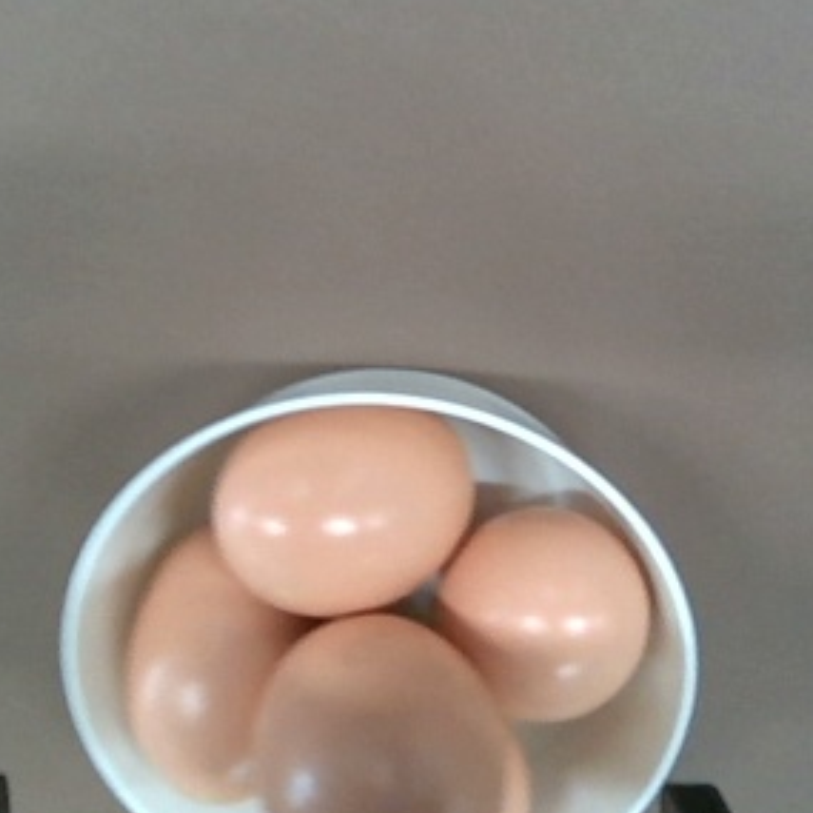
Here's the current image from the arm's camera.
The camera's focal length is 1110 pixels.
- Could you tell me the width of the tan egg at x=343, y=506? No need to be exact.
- 2 inches.
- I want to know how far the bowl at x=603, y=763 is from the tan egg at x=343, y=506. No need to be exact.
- 3 inches.
